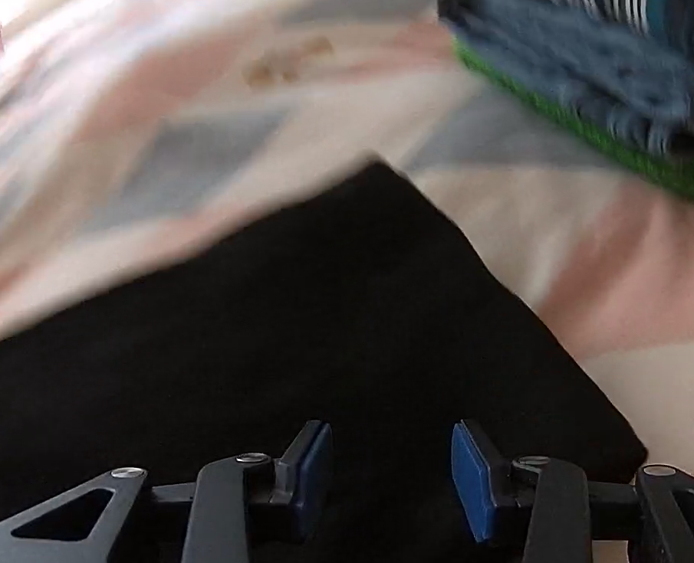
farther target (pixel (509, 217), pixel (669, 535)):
pixel (509, 217)
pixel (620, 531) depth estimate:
7.8 centimeters
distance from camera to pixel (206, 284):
25.2 centimeters
